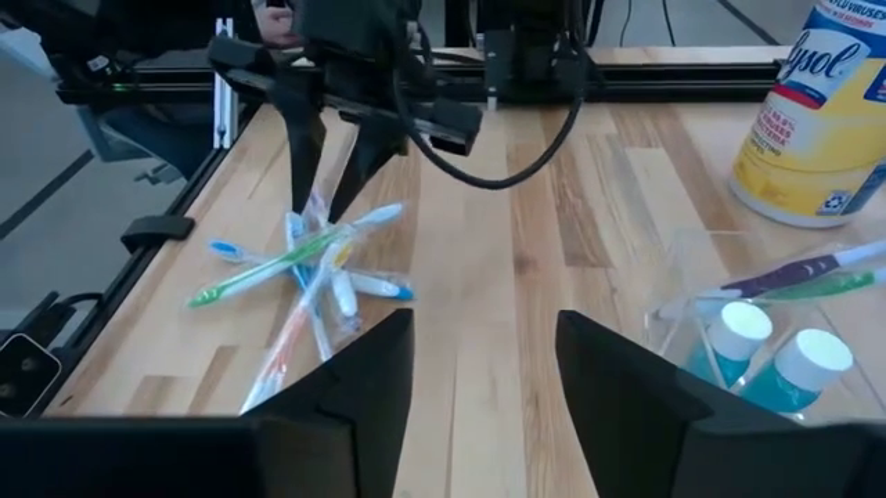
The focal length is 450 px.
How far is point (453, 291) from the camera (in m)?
0.36
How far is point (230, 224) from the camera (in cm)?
42.9
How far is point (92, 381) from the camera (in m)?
0.32
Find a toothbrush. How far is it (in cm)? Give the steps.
Pixel: (380, 216)
Edges: (189, 305), (401, 204)
Span in pixels = sqrt((401 - 189)^2 + (305 - 204)^2) = 235 px
True span: about 19.0 cm
Distance = focal length * true span / span in pixels = 450 * 19.0 / 235 = 36.4 cm
